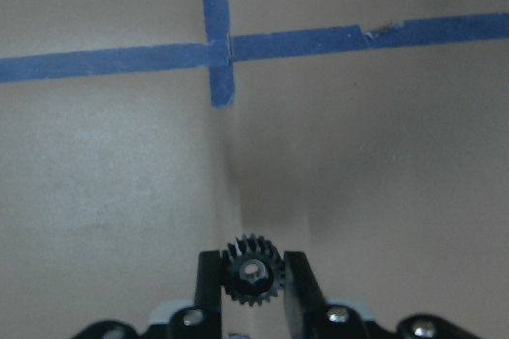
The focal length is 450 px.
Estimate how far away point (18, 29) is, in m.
0.180
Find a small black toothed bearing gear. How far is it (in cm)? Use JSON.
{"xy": [254, 267], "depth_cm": 14.9}
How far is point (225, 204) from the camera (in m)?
0.187
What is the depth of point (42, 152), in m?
0.188
